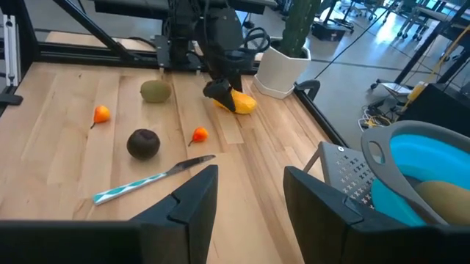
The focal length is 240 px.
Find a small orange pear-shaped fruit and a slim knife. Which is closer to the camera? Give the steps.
Small orange pear-shaped fruit: at (101, 116), depth: about 48.4 cm
Slim knife: at (105, 196), depth: about 37.2 cm
Compare the depths: 37.2 < 48.4
Closer: slim knife
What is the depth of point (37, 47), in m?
0.581
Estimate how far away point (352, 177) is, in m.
0.325
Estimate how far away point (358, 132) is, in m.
2.262
